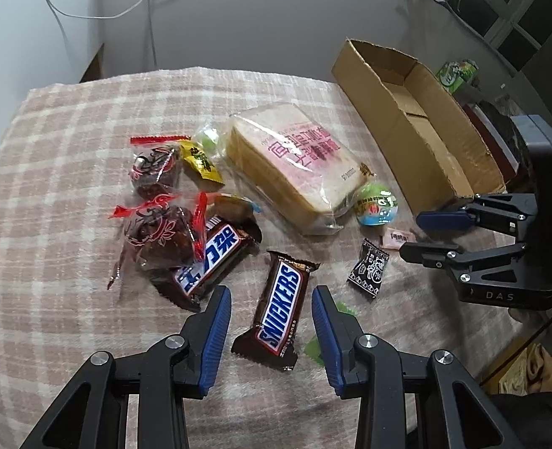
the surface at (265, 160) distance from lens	18.2 cm
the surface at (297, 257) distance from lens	19.7 cm
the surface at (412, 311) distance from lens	20.1 cm
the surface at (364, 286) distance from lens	19.1 cm
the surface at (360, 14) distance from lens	51.8 cm
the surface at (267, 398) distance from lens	14.5 cm
